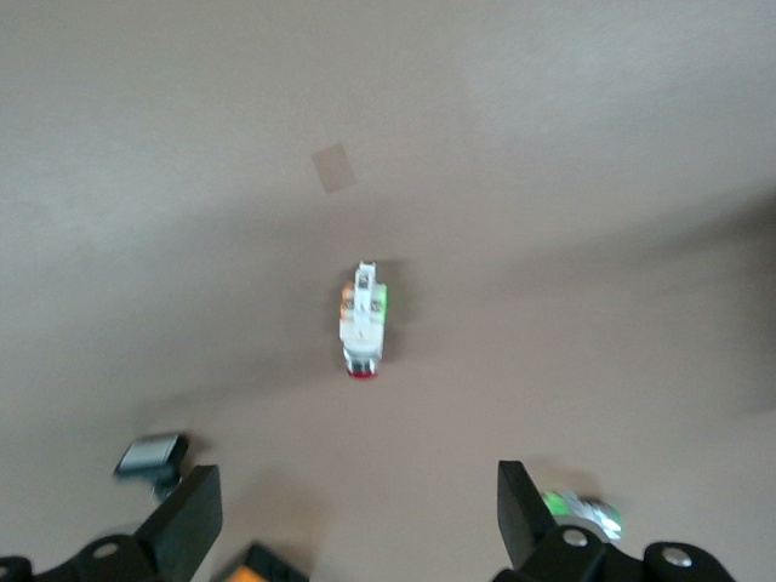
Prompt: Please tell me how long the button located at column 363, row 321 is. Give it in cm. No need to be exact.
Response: about 9cm

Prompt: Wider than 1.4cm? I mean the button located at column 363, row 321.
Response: yep

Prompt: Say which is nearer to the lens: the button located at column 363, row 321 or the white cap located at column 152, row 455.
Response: the button

